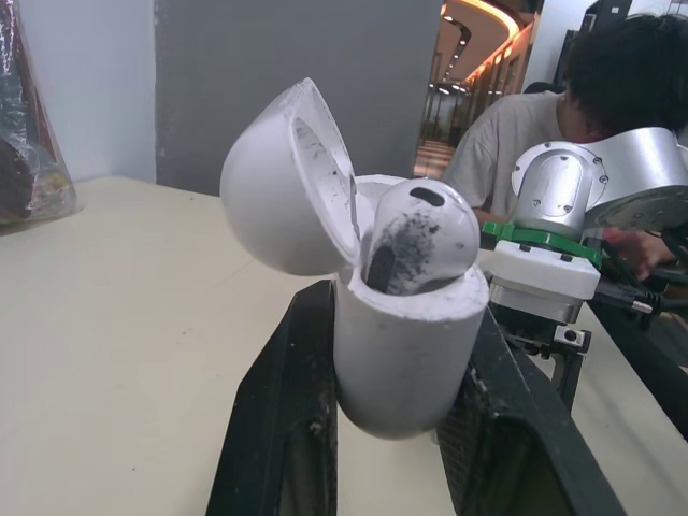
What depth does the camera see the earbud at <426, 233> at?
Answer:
Its depth is about 5.8 centimetres.
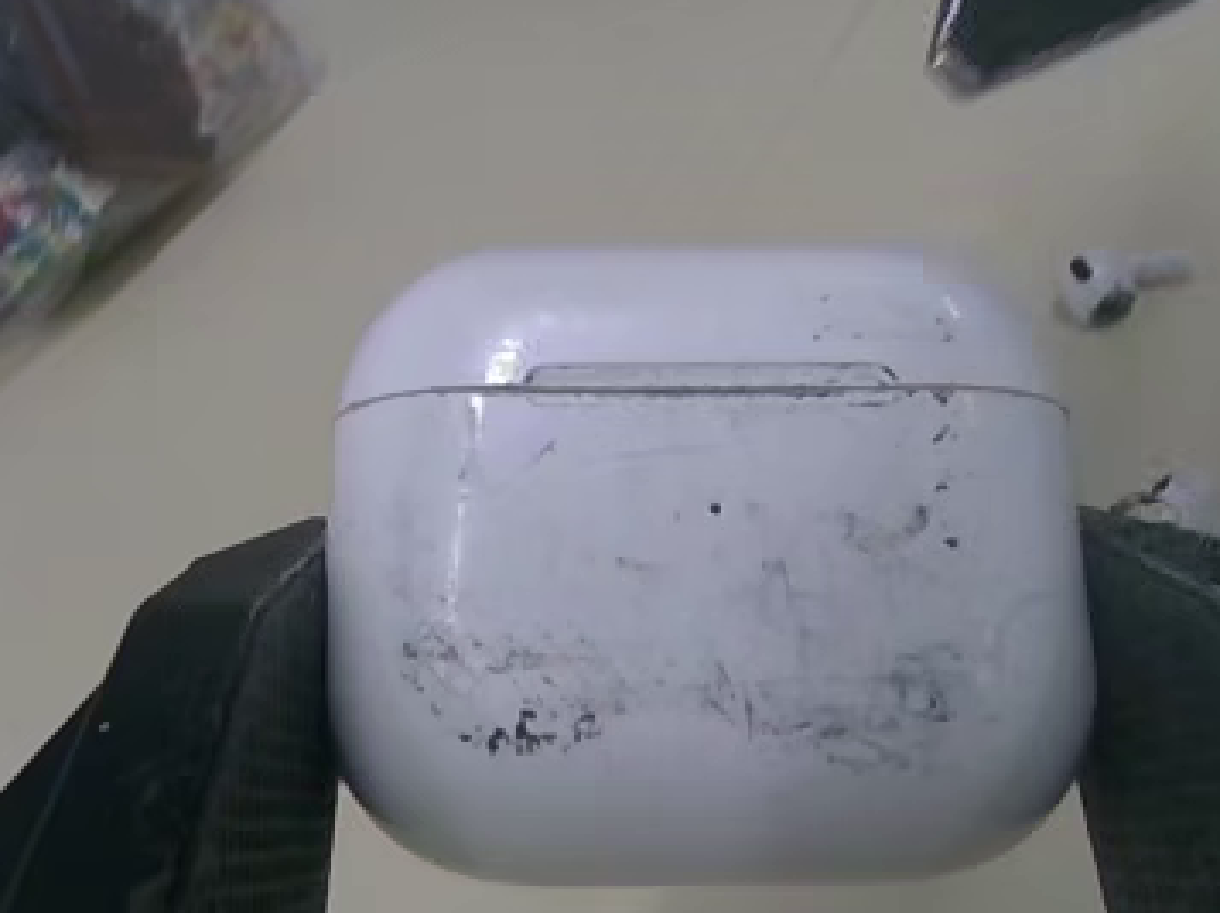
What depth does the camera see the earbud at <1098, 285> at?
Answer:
Its depth is about 29.0 centimetres.
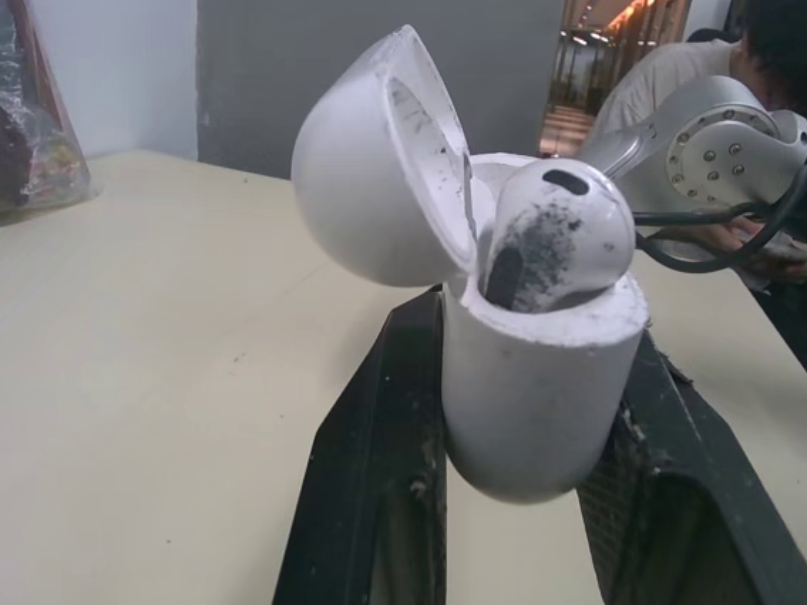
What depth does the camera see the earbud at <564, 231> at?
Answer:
Its depth is about 5.8 centimetres.
